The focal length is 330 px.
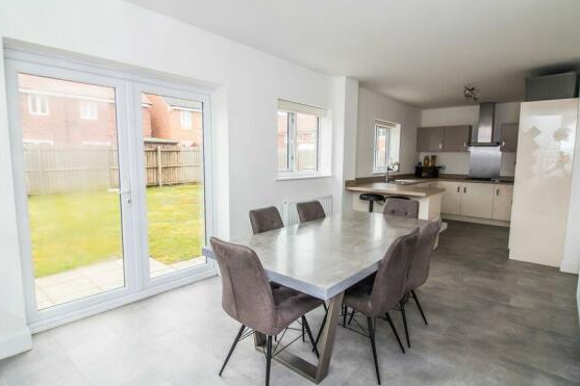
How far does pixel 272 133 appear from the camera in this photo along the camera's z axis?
162 inches

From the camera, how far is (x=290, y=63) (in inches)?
171

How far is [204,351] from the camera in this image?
7.61 ft

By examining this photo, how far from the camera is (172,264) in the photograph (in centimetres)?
353

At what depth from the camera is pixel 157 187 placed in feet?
10.9

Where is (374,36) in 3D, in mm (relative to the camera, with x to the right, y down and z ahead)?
(859, -1581, 3418)

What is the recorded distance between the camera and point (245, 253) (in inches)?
64.8

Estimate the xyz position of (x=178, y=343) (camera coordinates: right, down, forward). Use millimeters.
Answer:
(-815, 1109, 2414)

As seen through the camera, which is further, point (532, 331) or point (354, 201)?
point (354, 201)

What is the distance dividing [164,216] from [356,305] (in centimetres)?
222

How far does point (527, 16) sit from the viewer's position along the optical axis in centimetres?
284

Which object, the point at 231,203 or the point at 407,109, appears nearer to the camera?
the point at 231,203

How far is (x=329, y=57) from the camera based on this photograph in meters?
4.14

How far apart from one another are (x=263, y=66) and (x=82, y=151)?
2.16 metres

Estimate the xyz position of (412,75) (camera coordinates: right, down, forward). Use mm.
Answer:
(1802, -1716, 4894)

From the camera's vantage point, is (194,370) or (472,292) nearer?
(194,370)

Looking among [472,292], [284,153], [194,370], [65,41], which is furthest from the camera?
[284,153]

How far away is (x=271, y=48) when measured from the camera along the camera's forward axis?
12.6 feet

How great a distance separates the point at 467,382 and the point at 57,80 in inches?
142

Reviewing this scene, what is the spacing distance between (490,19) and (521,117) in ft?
6.37

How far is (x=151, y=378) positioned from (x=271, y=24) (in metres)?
3.01

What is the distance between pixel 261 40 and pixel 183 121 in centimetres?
118

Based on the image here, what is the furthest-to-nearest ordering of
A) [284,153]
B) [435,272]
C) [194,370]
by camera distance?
1. [284,153]
2. [435,272]
3. [194,370]
